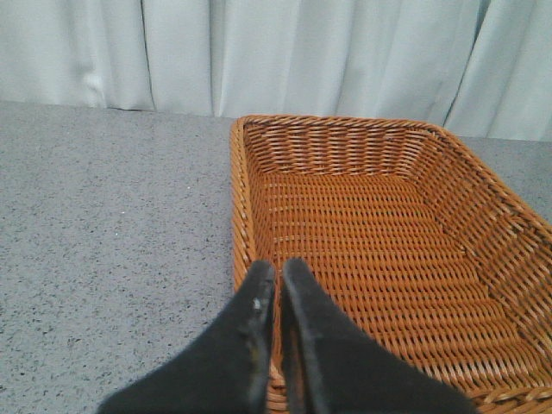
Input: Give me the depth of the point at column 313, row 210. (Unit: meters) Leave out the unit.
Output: 0.409
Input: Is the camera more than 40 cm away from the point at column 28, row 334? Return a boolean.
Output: False
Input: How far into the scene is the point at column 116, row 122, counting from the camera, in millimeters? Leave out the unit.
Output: 556
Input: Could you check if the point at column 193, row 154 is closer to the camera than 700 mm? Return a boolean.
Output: True
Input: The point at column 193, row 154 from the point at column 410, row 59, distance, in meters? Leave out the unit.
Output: 0.305
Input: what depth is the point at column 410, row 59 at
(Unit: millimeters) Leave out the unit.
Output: 556
